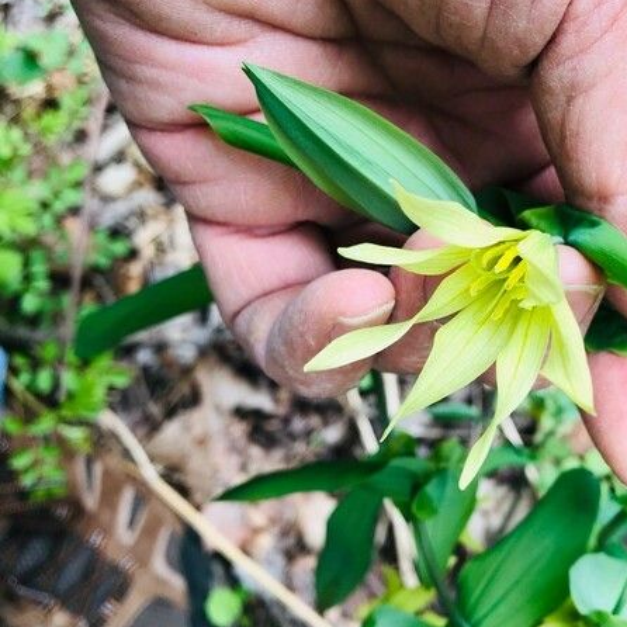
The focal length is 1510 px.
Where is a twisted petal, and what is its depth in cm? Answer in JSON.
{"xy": [512, 380], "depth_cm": 20.2}
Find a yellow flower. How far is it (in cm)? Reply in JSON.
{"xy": [480, 311], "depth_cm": 20.8}
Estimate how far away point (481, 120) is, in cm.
26.1
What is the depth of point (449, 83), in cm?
26.0
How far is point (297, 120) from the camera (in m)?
0.201
